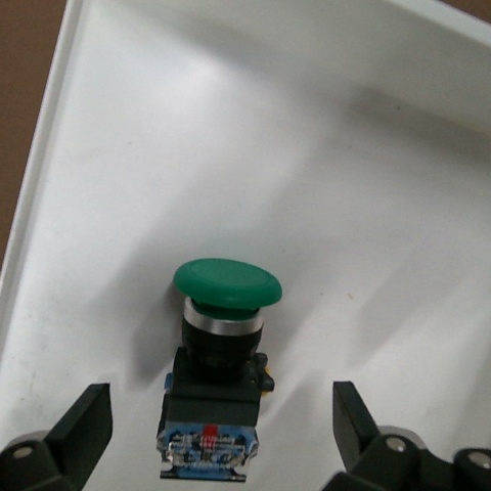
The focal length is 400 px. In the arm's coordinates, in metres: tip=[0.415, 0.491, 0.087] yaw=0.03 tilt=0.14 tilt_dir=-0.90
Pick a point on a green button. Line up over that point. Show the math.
Green button: pixel (222, 353)
Going straight down, the gripper lands at: (221, 391)
Offset right in the image ≈ 0.001 m
Offset up in the image ≈ 0.028 m
Image right, in the arm's axes = (cos(yaw), sin(yaw)) = (cos(0.03), sin(0.03)) = (1.000, 0.030)
Image up, in the arm's axes = (-sin(yaw), cos(yaw)) = (-0.030, 1.000)
Move = offset right × image right + offset up × image up = 0.001 × (1.000, 0.030) + 0.028 × (-0.030, 1.000) = (0.000, 0.028) m
New position = tip + move = (0.415, 0.491) + (0.000, 0.028) = (0.415, 0.519) m
Distance to move = √(0.000² + 0.028²) = 0.028 m
Lined up before moving (within 0.02 m)? 0.028 ≥ 0.02, so no
